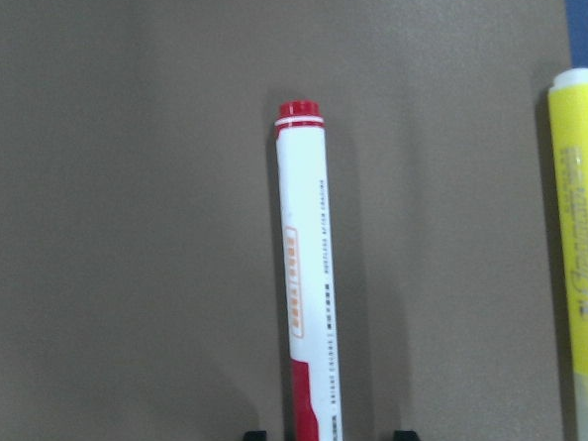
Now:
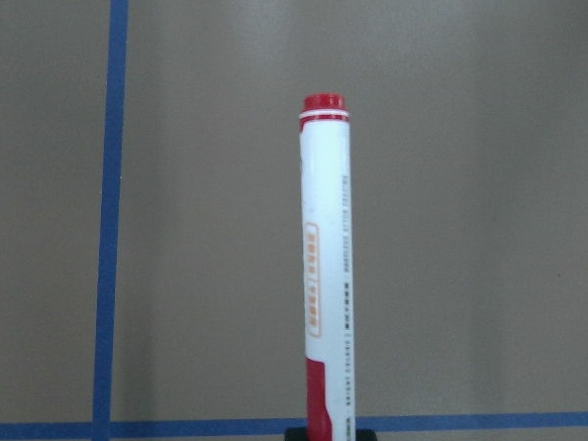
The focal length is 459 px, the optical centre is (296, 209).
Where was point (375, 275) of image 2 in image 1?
out of view
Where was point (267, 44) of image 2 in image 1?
out of view
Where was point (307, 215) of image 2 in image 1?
moved
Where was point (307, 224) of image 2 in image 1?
moved
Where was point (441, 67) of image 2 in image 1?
out of view
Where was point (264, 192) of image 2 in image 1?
out of view
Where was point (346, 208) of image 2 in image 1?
moved
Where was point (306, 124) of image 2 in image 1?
moved
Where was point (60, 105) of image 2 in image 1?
out of view
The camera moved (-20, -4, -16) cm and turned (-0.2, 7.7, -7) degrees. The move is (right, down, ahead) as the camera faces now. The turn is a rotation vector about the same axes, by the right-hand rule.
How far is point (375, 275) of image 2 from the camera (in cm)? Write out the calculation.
In image 1: out of view, so can't triangulate
Depth by eye ≈ 29.9 cm
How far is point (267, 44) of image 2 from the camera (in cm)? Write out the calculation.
In image 1: out of view, so can't triangulate
Depth by eye ≈ 28.9 cm
